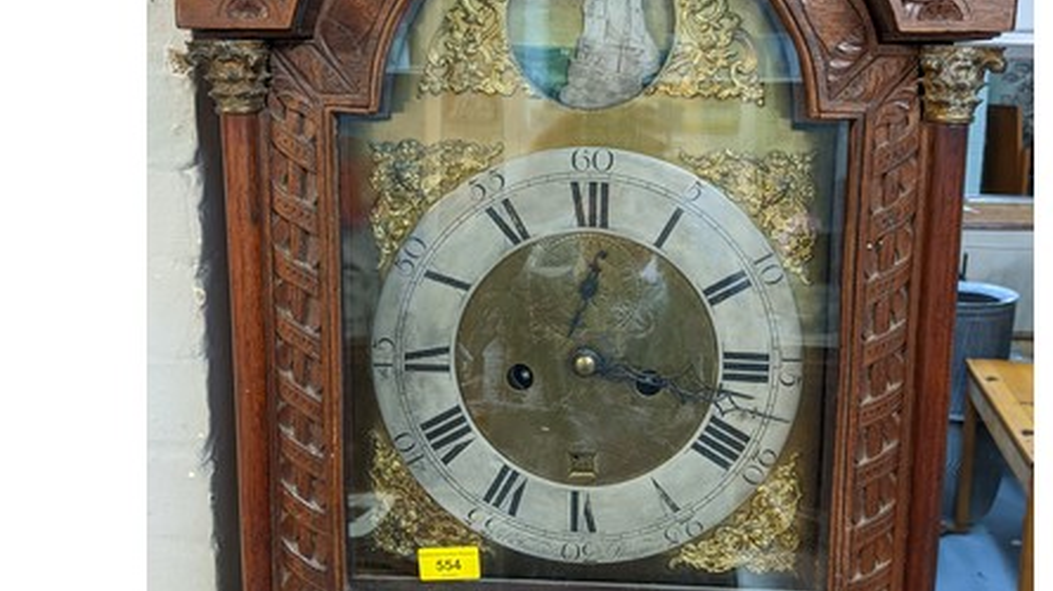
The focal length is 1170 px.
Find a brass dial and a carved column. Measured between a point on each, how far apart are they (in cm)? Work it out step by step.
Brass dial: at (590, 355), depth ≈ 75.8 cm
Carved column: at (935, 339), depth ≈ 72.2 cm
Gap in the image plane ≈ 21.4 cm
Depth gap = 75.8 - 72.2 = 3.6 cm
Straight-line distance = √(gap in the image plane² + depth gap²) = √(21.4² + 3.6²) = 21.7 cm
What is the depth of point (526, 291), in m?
0.760
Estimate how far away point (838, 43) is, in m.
0.720
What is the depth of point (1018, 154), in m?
1.118
